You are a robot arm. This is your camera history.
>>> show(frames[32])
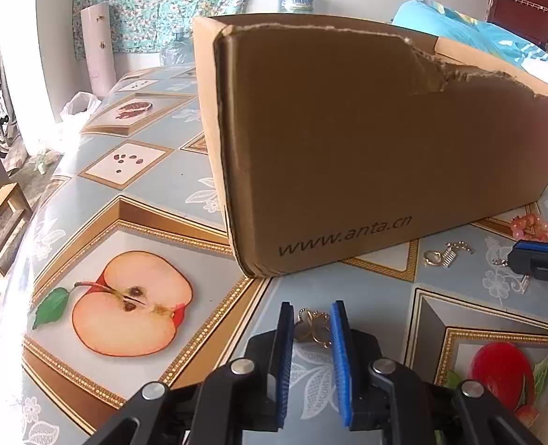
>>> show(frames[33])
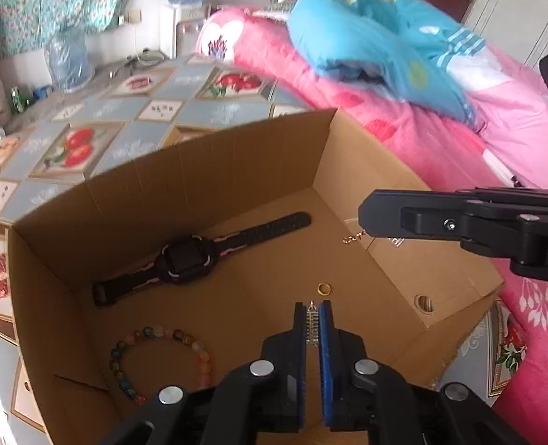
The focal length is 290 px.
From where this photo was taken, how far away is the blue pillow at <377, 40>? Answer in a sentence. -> Looking through the camera, the blue pillow at <377, 40> is about 37.1 cm away.
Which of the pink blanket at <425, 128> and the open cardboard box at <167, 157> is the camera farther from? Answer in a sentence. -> From the camera's viewpoint, the farther of the pink blanket at <425, 128> and the open cardboard box at <167, 157> is the pink blanket.
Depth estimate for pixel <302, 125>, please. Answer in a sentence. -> As far as I can tell, pixel <302, 125> is 25.1 cm from the camera.
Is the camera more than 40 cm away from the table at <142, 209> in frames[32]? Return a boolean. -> false
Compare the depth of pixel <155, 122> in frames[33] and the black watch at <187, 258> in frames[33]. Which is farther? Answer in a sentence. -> Of pixel <155, 122> in frames[33] and the black watch at <187, 258> in frames[33], the one with the larger depth is pixel <155, 122> in frames[33].
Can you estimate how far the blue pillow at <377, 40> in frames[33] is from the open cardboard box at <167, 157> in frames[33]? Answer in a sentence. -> The distance separating the open cardboard box at <167, 157> in frames[33] and the blue pillow at <377, 40> in frames[33] is roughly 37.9 cm.
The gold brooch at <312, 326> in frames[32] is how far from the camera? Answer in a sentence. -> The z-distance from the camera to the gold brooch at <312, 326> in frames[32] is 12.3 cm.
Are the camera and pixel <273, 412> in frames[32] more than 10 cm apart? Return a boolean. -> false
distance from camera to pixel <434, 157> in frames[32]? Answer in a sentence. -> The depth at pixel <434, 157> in frames[32] is 11.5 cm.
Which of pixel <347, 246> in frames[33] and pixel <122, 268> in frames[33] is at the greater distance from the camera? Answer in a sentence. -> Of the pair pixel <347, 246> in frames[33] and pixel <122, 268> in frames[33], the one farther out is pixel <347, 246> in frames[33].
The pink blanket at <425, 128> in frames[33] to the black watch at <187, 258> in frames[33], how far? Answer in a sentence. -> The vector from the pink blanket at <425, 128> in frames[33] to the black watch at <187, 258> in frames[33] has a length of 41.0 cm.
